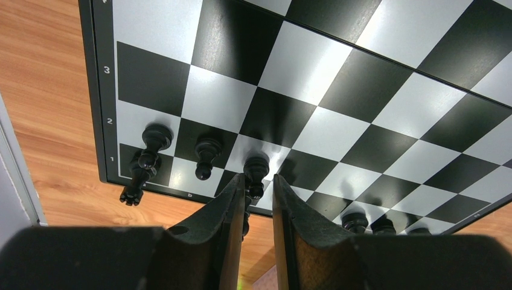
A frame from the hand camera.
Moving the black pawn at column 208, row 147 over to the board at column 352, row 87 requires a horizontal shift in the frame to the right.
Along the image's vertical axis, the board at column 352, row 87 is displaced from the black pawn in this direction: up.
